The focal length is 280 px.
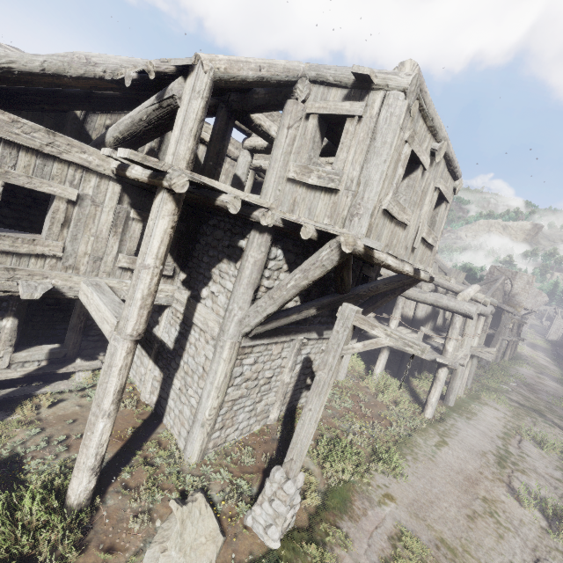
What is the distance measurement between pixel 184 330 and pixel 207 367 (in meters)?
1.36

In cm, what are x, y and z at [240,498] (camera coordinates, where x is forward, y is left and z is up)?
(600, 87, -462)

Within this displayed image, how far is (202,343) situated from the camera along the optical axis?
6.85 meters

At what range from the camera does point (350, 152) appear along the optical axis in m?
5.05

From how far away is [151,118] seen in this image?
4891 mm

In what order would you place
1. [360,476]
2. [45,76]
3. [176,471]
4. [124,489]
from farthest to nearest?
[360,476]
[176,471]
[124,489]
[45,76]

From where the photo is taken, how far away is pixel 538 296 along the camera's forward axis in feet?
199

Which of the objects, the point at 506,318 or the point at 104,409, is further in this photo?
the point at 506,318

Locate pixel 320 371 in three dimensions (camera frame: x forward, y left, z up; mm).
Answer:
(5273, -733, -1689)

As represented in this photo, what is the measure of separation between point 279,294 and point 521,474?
10557 millimetres

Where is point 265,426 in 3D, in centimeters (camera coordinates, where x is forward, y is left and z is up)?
(840, 49, -432)

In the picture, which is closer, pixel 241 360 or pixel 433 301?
pixel 241 360

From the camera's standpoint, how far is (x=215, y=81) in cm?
446

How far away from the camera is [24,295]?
515 centimetres

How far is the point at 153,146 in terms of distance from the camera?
1041cm

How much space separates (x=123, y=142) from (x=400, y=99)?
5.33 metres

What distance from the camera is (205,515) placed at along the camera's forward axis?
5.38 metres

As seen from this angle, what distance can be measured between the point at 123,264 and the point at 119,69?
3.94 m

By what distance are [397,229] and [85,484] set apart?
7.61 m

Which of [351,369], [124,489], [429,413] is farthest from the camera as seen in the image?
[351,369]

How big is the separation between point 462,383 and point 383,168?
14.7 metres

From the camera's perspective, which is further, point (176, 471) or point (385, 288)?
point (385, 288)

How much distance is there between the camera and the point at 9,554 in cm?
442
